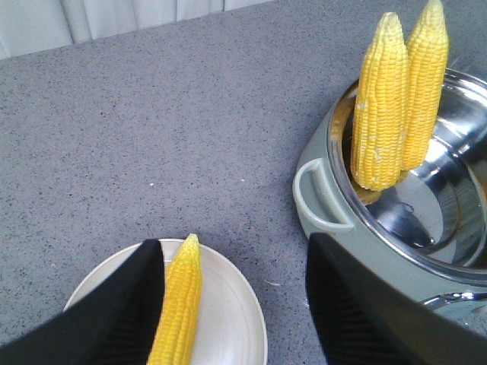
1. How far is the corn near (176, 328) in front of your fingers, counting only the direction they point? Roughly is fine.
0.15 meters
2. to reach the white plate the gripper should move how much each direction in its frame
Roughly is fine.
0.00 meters left / 0.22 meters down / 0.18 meters forward
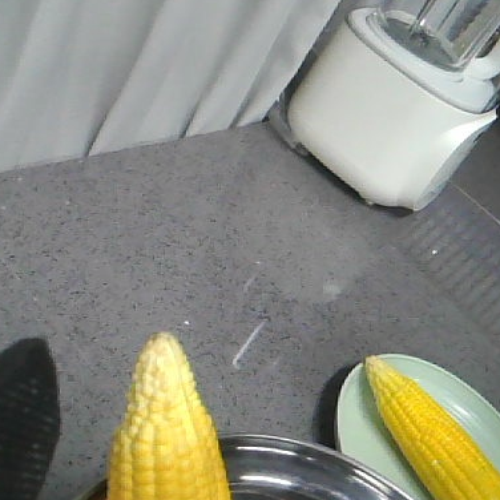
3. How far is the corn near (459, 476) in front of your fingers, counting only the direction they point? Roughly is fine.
0.26 meters
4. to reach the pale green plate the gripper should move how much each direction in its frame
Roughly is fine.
0.06 meters right / 0.27 meters down / 0.30 meters forward
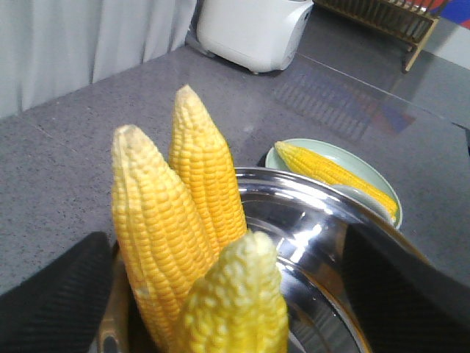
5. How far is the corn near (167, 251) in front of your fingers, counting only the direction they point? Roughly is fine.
0.05 meters
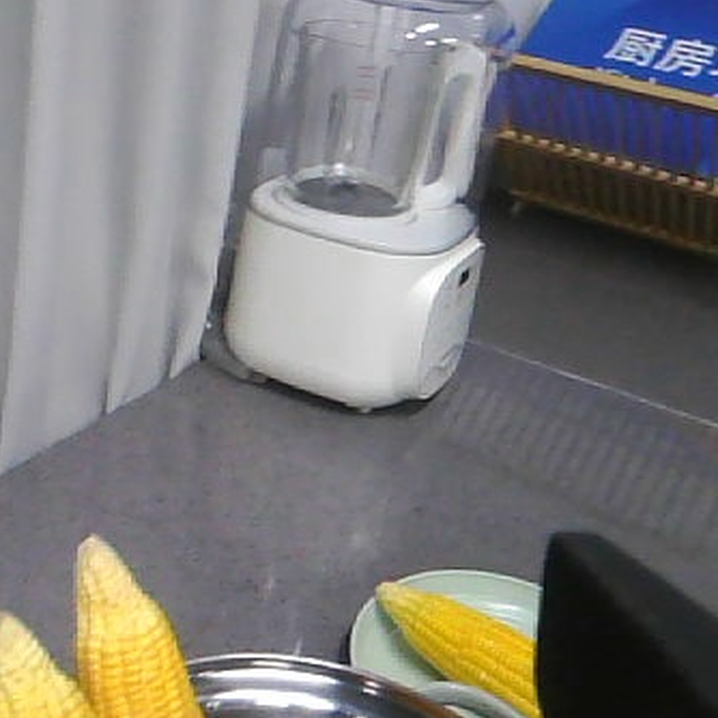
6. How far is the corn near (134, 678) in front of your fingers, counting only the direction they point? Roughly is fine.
0.23 meters
